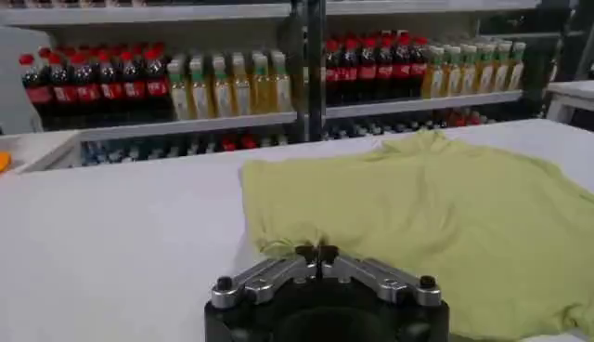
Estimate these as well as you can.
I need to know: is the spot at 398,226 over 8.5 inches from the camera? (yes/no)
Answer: Yes
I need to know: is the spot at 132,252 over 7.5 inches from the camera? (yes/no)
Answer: Yes
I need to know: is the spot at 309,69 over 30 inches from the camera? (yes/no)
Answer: Yes
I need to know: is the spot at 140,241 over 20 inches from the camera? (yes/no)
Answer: No
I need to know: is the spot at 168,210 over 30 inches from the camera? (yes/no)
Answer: No
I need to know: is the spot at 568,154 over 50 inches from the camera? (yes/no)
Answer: No
